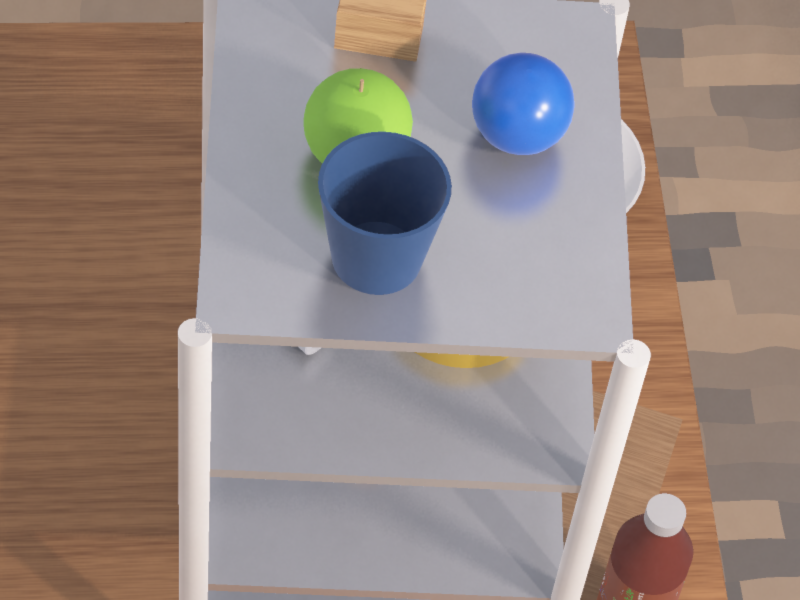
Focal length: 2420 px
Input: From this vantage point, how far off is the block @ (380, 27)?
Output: 5.3ft
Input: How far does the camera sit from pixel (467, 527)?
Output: 5.9ft
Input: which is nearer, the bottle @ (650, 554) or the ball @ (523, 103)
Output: the ball
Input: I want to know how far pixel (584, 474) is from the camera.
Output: 5.4ft
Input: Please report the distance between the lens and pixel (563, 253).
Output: 5.1ft
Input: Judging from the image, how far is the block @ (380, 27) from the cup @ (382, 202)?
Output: 0.5ft
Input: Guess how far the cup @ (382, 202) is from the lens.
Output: 5.0ft
